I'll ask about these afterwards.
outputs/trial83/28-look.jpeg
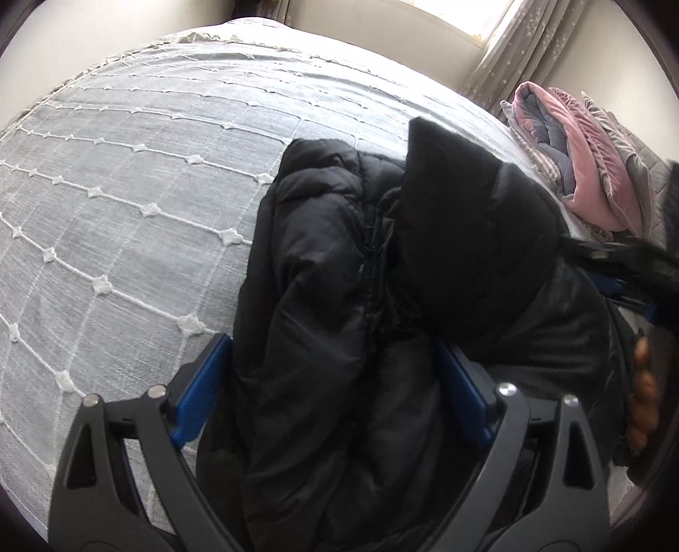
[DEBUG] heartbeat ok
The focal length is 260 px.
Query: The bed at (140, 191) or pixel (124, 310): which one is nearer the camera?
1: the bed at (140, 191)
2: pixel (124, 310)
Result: 2
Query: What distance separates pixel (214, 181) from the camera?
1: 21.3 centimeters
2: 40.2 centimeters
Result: 1
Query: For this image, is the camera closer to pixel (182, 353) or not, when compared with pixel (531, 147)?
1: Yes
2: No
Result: 1
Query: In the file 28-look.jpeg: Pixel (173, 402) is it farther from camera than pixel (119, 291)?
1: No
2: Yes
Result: 1
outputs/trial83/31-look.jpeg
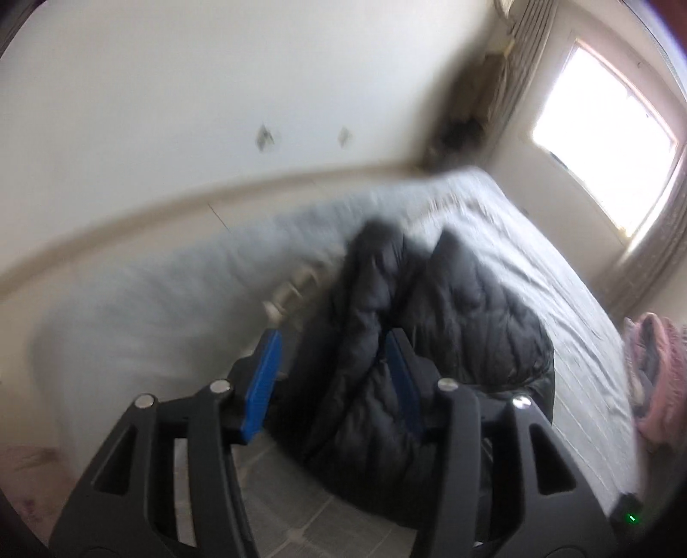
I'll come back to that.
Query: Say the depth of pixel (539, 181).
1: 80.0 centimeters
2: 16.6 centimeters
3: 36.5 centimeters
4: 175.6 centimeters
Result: 4
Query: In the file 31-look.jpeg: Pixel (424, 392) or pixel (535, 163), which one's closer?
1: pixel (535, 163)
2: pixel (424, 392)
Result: 2
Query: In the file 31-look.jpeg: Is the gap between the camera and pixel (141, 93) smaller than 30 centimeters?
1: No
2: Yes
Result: 1
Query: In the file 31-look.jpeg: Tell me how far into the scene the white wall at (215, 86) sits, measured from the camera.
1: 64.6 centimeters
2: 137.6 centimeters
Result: 1
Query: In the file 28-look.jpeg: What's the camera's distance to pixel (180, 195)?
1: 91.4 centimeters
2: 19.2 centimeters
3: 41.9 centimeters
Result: 2
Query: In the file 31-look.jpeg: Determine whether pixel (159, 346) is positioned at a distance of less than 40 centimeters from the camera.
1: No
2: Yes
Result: 2
